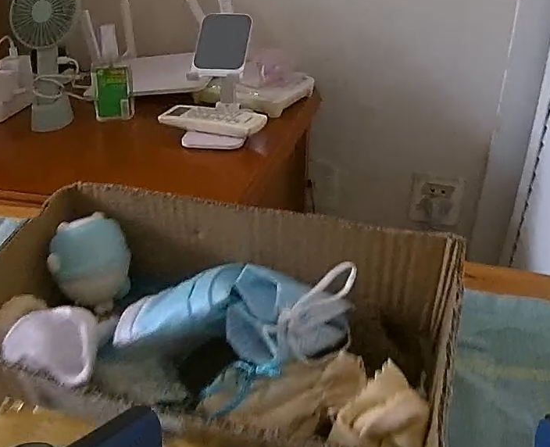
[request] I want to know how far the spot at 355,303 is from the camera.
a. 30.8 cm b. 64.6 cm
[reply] a
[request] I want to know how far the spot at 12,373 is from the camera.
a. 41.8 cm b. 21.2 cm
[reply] b
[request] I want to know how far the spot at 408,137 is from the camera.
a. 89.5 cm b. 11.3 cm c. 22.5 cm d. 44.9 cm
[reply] a
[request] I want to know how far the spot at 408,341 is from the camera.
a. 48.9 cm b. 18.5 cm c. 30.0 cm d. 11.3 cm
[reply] c
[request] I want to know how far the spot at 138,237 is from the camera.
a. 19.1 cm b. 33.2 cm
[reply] b
